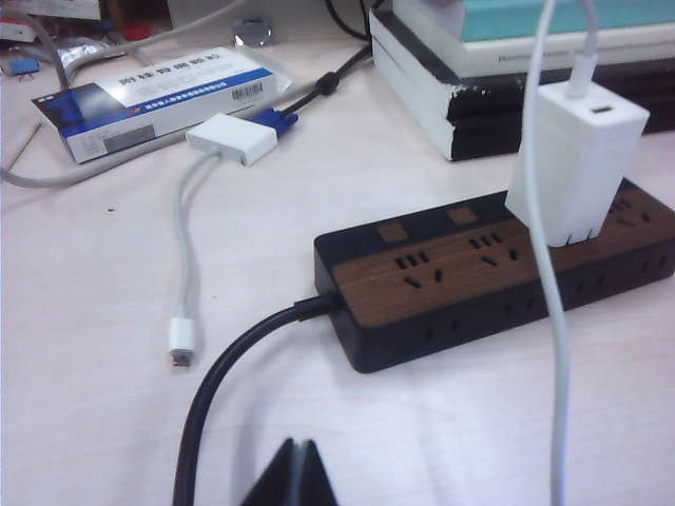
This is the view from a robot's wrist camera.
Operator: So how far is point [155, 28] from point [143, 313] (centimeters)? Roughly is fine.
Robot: 48 cm.
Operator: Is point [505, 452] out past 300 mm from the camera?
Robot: No.
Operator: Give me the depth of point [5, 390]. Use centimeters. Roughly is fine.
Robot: 22 cm.
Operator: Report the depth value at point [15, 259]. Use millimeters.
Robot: 293 mm.
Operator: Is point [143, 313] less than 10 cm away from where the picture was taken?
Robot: No.
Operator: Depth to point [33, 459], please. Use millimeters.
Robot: 199 mm.
